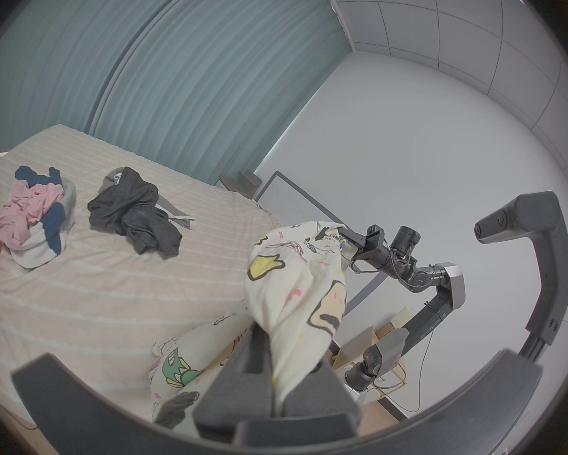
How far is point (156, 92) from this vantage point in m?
0.81

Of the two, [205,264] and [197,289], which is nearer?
[197,289]

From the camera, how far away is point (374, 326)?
1.08 metres

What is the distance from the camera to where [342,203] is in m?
1.32

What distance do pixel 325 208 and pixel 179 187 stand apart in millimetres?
1135

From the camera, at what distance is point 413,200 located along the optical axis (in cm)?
103.4

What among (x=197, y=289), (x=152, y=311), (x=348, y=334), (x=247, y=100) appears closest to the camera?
(x=152, y=311)

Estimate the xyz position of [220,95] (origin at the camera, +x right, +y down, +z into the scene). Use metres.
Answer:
(-0.555, -1.179, 1.150)

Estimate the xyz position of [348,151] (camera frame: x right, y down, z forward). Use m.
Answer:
(0.597, -0.688, 1.369)

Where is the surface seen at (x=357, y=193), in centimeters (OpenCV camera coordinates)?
(60.0, -27.5, 127.0)

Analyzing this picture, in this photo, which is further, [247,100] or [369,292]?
[247,100]

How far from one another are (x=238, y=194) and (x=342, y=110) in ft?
4.69

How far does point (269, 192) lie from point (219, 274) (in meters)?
1.29

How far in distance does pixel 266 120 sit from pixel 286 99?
0.35 metres

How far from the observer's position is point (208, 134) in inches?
53.01

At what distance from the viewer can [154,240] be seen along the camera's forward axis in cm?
44.5

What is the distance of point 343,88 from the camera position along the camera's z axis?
58.36 inches

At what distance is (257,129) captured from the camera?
5.400ft

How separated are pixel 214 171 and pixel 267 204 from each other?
2.380ft

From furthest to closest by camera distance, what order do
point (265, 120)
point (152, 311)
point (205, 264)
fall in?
point (265, 120)
point (205, 264)
point (152, 311)

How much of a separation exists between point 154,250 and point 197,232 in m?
0.27

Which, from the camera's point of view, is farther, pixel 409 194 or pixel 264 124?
pixel 264 124

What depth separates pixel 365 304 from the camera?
1139mm
